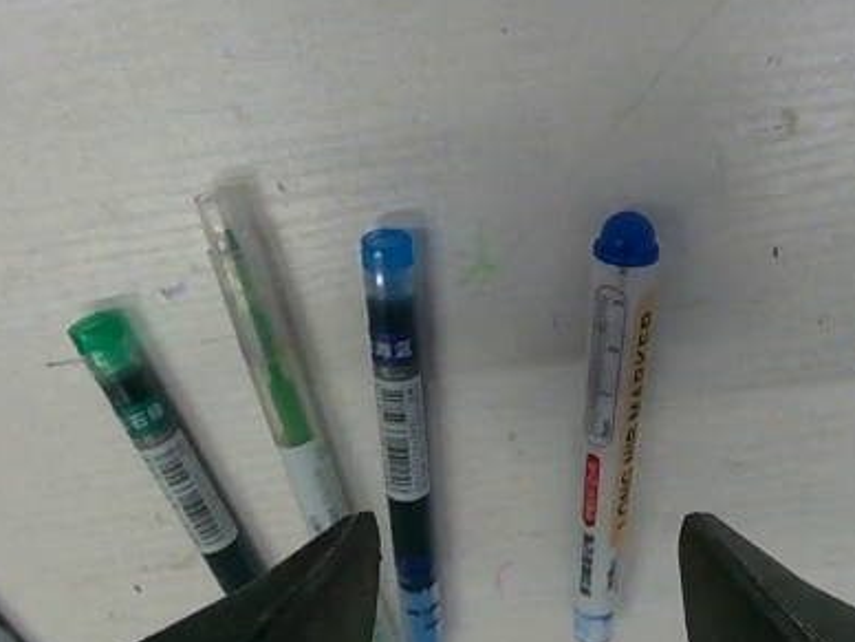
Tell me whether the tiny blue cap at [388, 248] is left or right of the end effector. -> left
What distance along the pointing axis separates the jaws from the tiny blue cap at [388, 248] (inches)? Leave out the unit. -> 1.4
